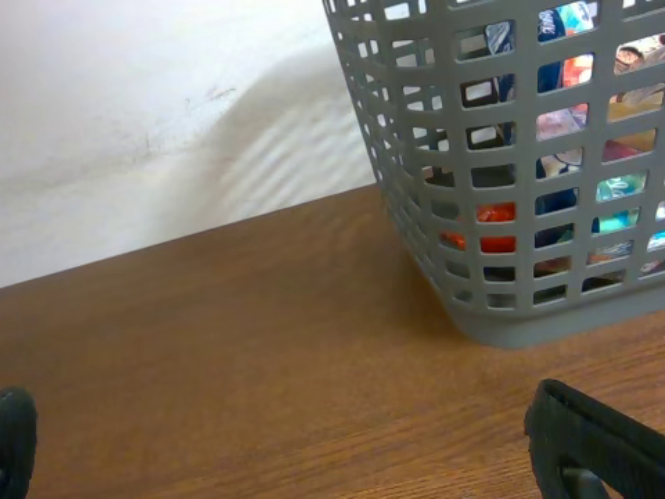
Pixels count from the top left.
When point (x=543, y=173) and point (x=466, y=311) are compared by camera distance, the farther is point (x=466, y=311).
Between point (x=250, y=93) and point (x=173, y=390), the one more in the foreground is point (x=173, y=390).
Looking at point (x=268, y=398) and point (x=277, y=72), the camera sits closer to point (x=268, y=398).
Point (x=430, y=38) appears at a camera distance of 20.5 centimeters.
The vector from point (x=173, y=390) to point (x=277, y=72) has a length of 37.8 centimeters.
